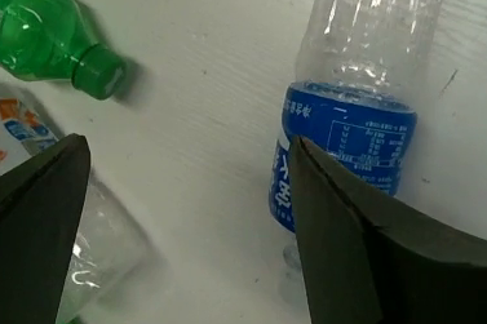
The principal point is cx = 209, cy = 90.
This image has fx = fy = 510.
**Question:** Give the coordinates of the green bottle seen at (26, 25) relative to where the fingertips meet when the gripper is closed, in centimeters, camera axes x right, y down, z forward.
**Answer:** -10.3, -5.5, 15.2

